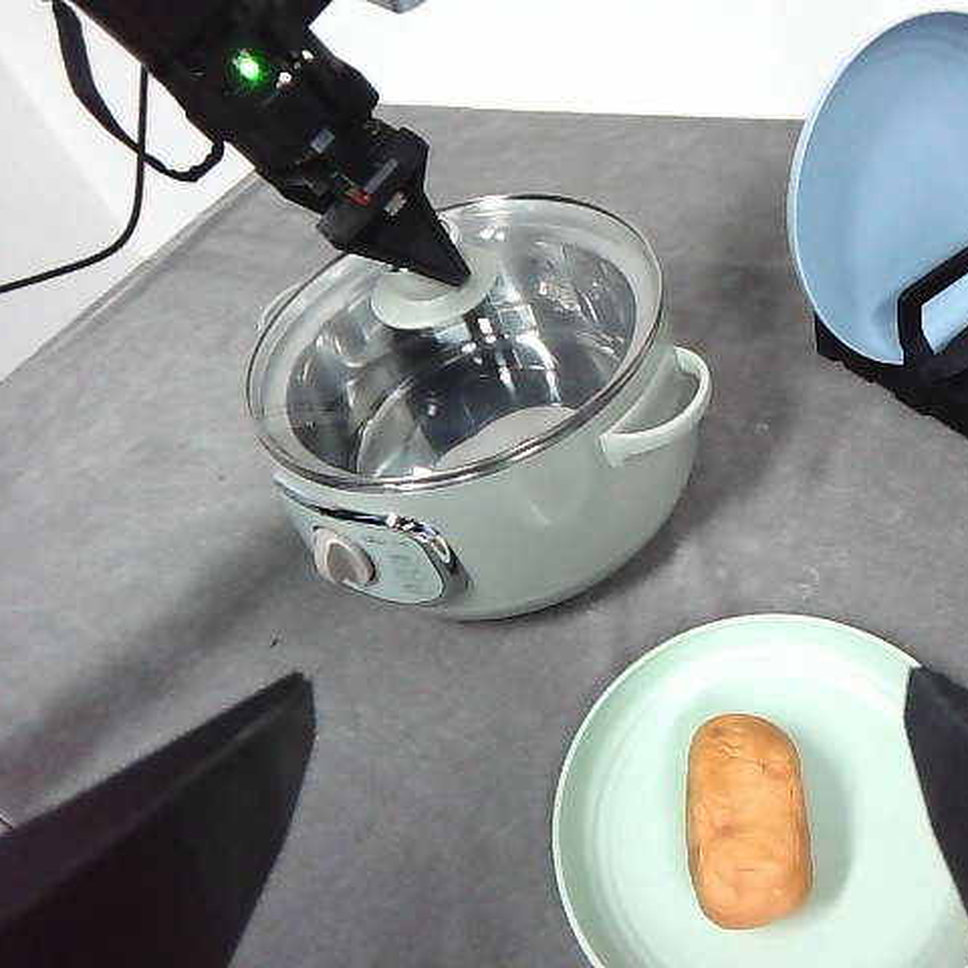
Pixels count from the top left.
the orange-brown potato physical width	49 millimeters
the pale green plate at pixel 882,908 camera distance	390 millimeters
camera proximity the orange-brown potato vs the blue plate at pixel 926,146	The orange-brown potato
